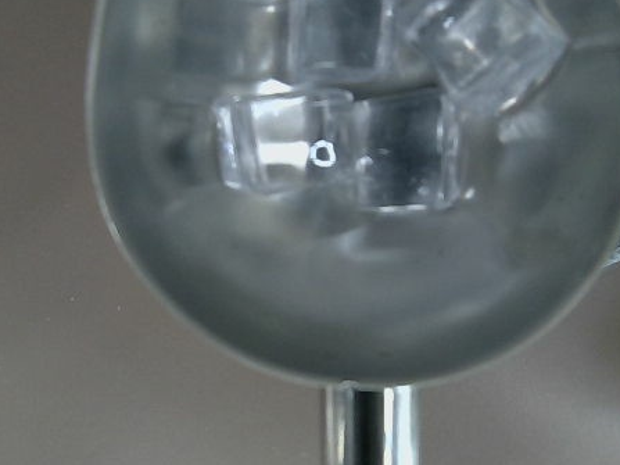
| farther from viewpoint the spot at pixel (x=83, y=267) vs the spot at pixel (x=222, y=451) | The spot at pixel (x=222, y=451). |
| the spot at pixel (x=258, y=442) depth from viewpoint | 37.2 centimeters. |
| the spot at pixel (x=82, y=314) range from camera | 32.8 centimeters. |
| camera depth of the spot at pixel (x=129, y=275) | 31.9 centimeters. |
| camera-to-spot at pixel (x=182, y=460) distance | 37.5 centimeters. |
| range to the spot at pixel (x=67, y=86) | 27.7 centimeters. |
| measured distance the spot at pixel (x=82, y=314) to the spot at pixel (x=182, y=460) | 11.3 centimeters. |
| the spot at pixel (x=67, y=86) / the spot at pixel (x=83, y=267) distance | 8.9 centimeters. |
